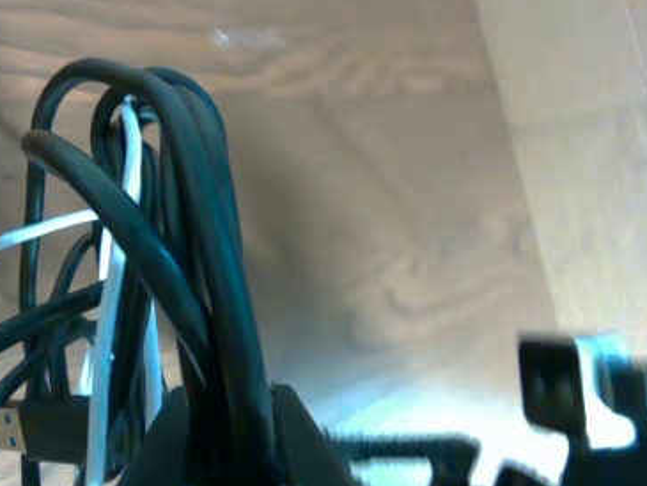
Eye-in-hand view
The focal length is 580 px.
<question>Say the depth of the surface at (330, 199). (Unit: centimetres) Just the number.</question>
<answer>48.7</answer>
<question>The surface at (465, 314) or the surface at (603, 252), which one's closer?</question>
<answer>surface at (465, 314)</answer>
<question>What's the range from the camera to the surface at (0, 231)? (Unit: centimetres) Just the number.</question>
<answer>26.2</answer>
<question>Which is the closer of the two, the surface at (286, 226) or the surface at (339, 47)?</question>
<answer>surface at (286, 226)</answer>
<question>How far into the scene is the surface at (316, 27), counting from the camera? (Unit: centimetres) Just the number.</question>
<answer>50.5</answer>
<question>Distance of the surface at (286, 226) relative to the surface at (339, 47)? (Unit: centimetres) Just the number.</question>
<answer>19.7</answer>
